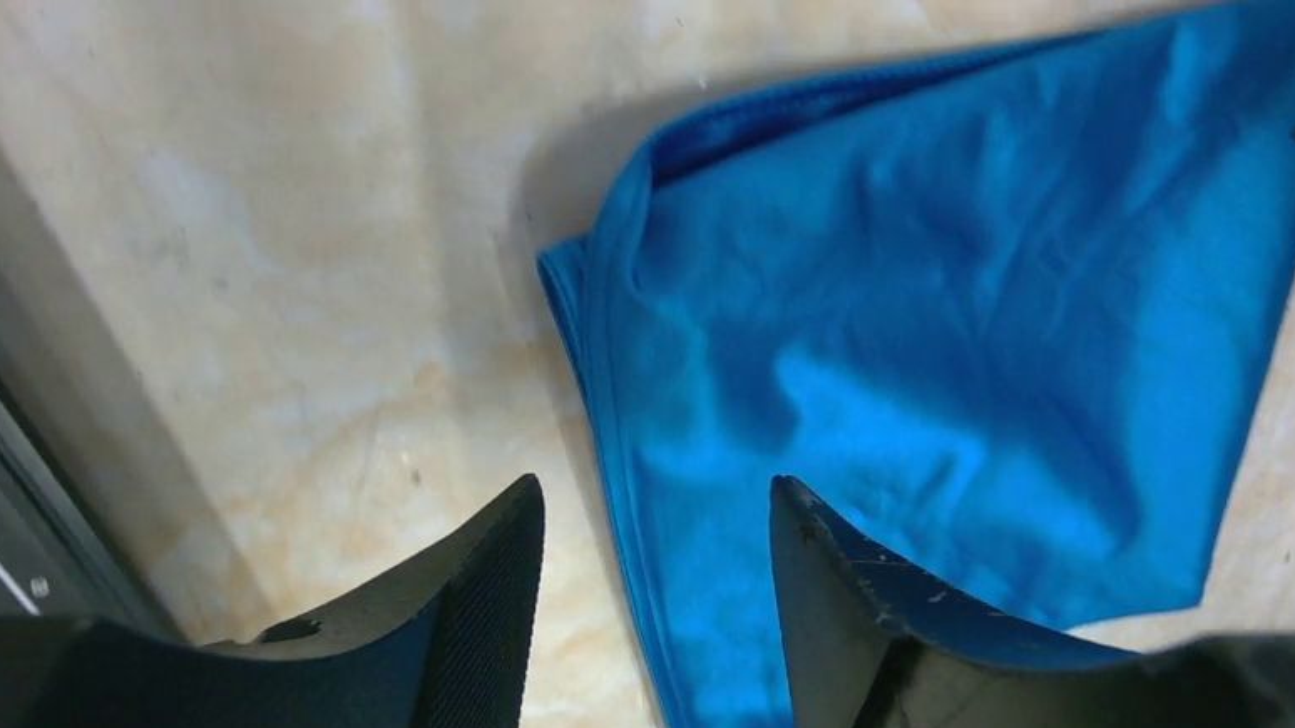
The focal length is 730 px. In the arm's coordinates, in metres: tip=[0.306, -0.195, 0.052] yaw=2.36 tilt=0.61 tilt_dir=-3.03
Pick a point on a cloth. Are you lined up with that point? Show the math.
Cloth: pixel (919, 288)
Going straight down, the gripper lands at: (606, 434)
Offset right in the image ≈ 0.090 m
Offset up in the image ≈ 0.027 m
Image right, in the arm's axes = (cos(yaw), sin(yaw)) = (cos(2.36), sin(2.36)) = (-0.710, 0.704)
Image up, in the arm's axes = (-sin(yaw), cos(yaw)) = (-0.704, -0.710)
Move = offset right × image right + offset up × image up = 0.090 × (-0.710, 0.704) + 0.027 × (-0.704, -0.710) = (-0.083, 0.044) m
Goal = tip + move = (0.306, -0.195) + (-0.083, 0.044) = (0.223, -0.151) m
Distance to move = √((-0.083)² + 0.044²) = 0.094 m
Lined up (within 0.02 m)? 0.094 ≥ 0.02, so no
